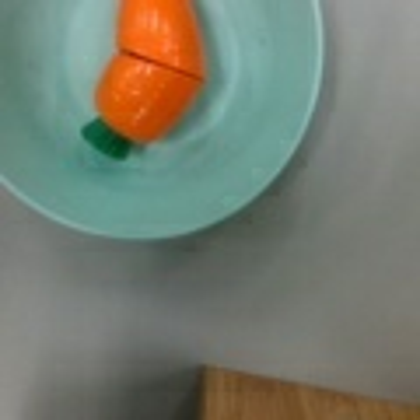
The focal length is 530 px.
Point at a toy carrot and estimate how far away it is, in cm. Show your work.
Location: (148, 75)
Edges: (113, 57), (200, 82)
Size in the image = √((200 - 113)² + (82 - 57)²) = 91 px
Real size ≈ 3.3 cm
Depth = focal length · real size / size in the image = 530 · 3.3 / 91 = 19.2 cm
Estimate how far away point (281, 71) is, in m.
0.208
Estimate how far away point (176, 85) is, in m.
0.199
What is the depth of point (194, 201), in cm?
21.1
